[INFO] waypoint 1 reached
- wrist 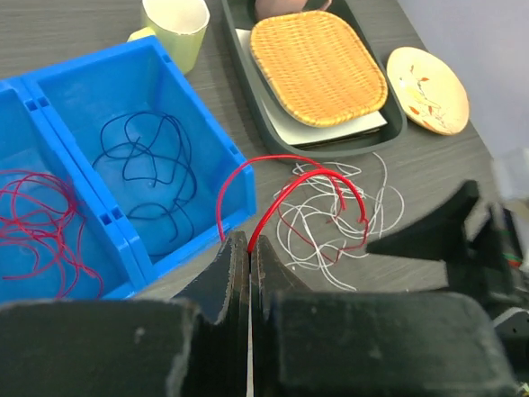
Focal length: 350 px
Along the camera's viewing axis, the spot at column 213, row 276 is 9.2 cm out.
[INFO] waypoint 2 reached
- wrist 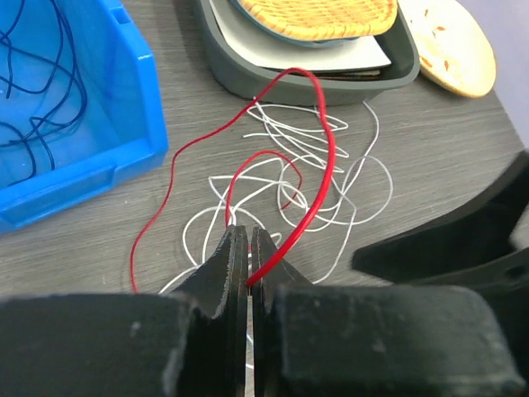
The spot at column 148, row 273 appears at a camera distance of 26.8 cm.
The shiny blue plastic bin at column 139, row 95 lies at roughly 21.9 cm from the camera.
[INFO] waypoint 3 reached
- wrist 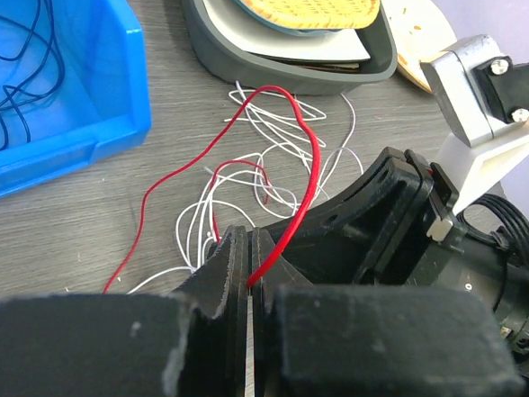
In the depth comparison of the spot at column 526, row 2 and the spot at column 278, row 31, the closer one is the spot at column 278, row 31.
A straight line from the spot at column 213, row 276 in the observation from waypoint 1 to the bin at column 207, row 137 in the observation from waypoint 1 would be 33.0 cm long.
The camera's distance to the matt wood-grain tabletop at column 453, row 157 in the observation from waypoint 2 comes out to 46.9 cm.
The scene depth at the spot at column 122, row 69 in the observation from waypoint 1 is 40.3 cm.
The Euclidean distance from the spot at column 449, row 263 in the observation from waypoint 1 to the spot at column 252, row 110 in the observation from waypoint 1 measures 33.2 cm.
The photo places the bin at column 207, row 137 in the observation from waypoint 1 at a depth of 40.5 cm.
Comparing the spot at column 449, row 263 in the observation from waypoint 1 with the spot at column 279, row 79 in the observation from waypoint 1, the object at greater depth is the spot at column 279, row 79 in the observation from waypoint 1.
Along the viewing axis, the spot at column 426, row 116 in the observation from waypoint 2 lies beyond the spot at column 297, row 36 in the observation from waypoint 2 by 16.2 cm.
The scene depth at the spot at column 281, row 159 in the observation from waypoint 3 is 36.6 cm.
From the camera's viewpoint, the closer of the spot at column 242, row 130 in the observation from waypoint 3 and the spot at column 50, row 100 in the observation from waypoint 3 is the spot at column 50, row 100 in the observation from waypoint 3.
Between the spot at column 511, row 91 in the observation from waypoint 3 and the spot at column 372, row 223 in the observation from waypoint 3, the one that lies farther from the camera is the spot at column 372, row 223 in the observation from waypoint 3.
